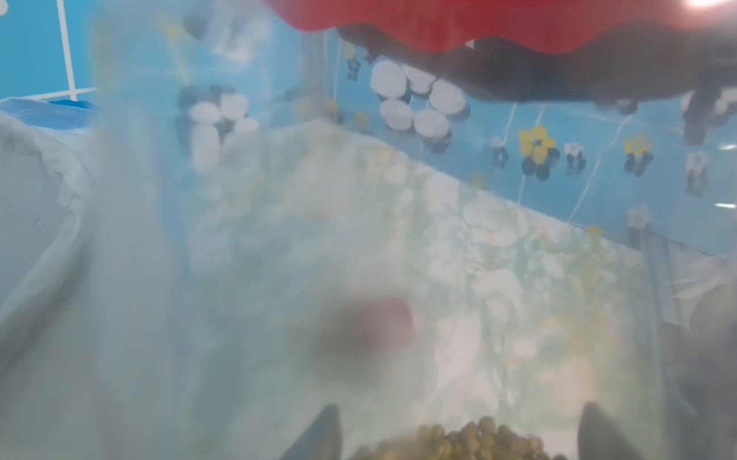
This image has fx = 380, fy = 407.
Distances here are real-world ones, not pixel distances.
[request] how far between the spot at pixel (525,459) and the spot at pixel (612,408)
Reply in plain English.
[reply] About 6.3 inches.
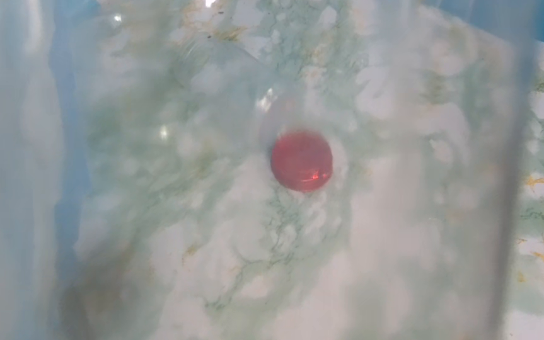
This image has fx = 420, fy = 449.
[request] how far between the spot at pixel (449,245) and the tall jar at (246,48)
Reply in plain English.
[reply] About 11.8 inches.
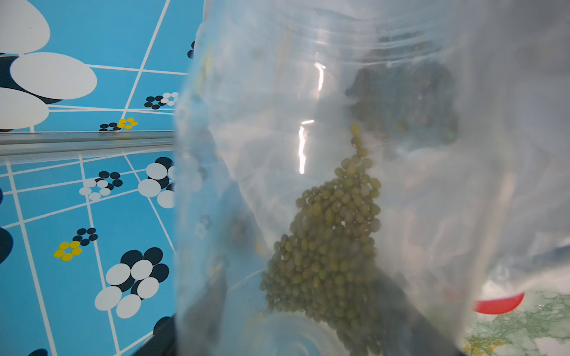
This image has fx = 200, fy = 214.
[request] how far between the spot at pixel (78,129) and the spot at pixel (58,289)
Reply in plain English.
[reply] About 11.2 inches.
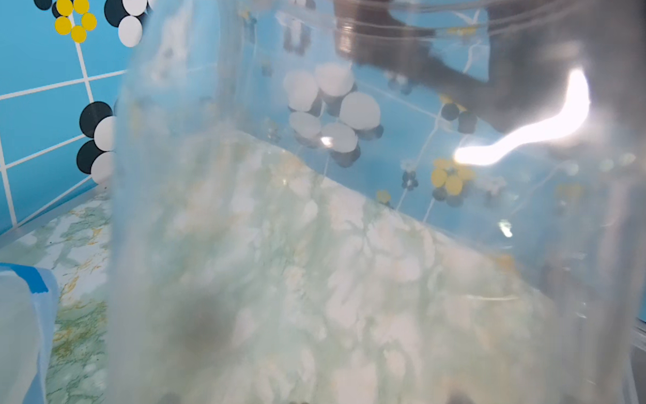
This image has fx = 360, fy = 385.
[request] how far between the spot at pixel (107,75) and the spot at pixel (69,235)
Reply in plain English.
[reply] About 9.1 inches.
